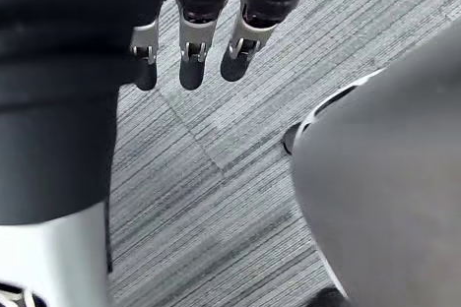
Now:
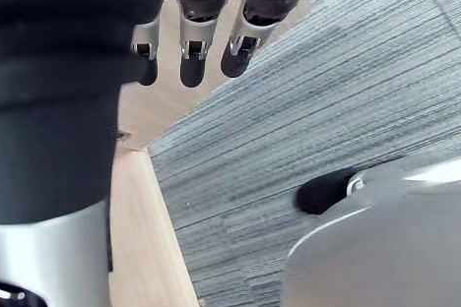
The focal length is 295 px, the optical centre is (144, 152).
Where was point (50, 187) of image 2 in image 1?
on the gripper
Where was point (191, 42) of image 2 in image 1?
on the gripper
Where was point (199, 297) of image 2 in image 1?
out of view
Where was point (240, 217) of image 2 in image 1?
out of view
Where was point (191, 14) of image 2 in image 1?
on the gripper
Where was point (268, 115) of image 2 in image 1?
hidden
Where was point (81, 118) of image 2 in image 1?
on the gripper
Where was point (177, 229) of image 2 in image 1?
out of view
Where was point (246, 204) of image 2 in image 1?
hidden
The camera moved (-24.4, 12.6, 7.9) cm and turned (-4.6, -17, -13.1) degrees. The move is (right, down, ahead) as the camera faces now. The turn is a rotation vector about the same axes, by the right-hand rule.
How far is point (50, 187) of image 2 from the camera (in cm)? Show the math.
In image 1: it moves with the camera, so can't triangulate
Estimated depth ≈ 5.3 cm
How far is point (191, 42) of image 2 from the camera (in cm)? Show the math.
In image 1: it moves with the camera, so can't triangulate
Estimated depth ≈ 15.6 cm
